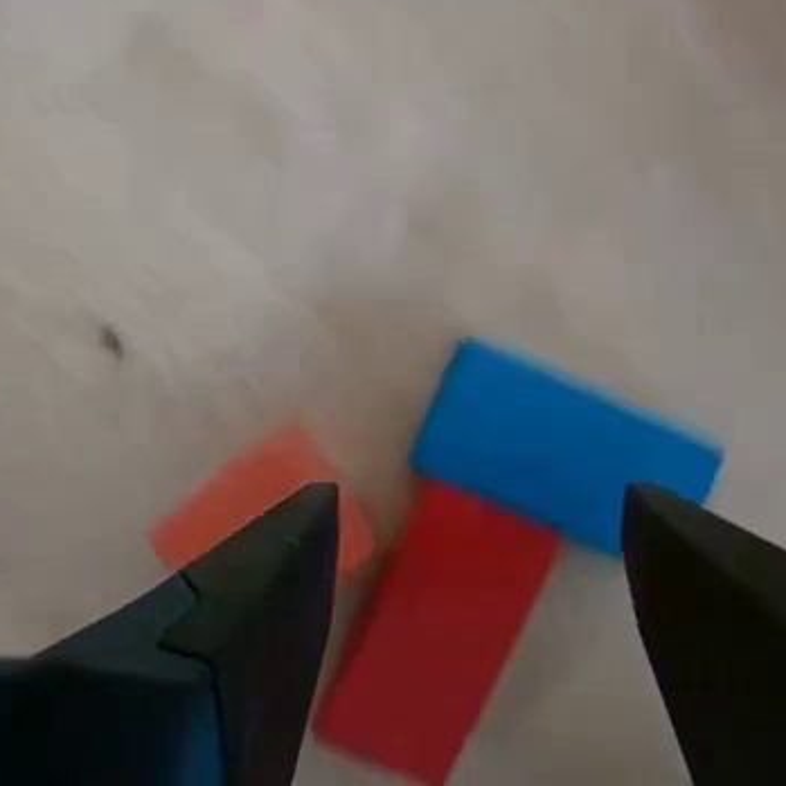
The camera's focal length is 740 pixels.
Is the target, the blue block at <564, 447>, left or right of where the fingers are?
Right.
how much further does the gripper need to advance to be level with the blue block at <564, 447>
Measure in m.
0.039 metres.
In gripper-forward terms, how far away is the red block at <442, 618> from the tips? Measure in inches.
1.1 inches.
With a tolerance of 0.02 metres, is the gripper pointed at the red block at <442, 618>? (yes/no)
No.
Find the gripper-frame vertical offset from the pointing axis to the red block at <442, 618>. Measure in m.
0.041 metres down.
